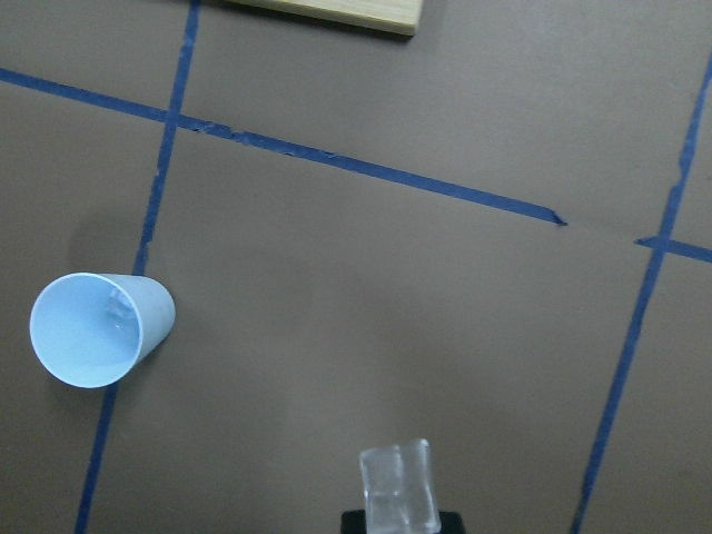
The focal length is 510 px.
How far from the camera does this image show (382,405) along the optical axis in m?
0.415

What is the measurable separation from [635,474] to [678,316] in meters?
0.130

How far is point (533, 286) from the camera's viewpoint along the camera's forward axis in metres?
0.402

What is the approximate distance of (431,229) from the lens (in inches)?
15.89

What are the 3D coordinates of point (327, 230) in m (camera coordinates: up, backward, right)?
(0.027, -0.409, -0.024)

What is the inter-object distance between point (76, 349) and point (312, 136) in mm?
236

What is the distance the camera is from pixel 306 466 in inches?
16.60

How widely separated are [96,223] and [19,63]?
14.2cm

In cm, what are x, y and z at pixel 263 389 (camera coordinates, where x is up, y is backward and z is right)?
(-10.2, -42.0, -7.7)

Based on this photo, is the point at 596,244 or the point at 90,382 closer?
the point at 90,382

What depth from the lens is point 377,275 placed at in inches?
16.08

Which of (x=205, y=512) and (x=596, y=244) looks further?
(x=205, y=512)

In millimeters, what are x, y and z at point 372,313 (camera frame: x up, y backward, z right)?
(-38, -411, 12)

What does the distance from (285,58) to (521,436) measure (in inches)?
13.85

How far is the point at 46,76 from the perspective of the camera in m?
0.414

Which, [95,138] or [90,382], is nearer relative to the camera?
[90,382]

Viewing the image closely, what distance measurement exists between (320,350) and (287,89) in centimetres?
20.9

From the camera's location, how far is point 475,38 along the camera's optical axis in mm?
392

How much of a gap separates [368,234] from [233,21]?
19.7 cm

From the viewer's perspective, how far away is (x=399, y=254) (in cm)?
40.6

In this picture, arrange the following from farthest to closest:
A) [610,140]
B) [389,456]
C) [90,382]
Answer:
[610,140], [90,382], [389,456]

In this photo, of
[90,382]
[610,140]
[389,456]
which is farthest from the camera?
[610,140]

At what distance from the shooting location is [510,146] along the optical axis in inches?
15.57
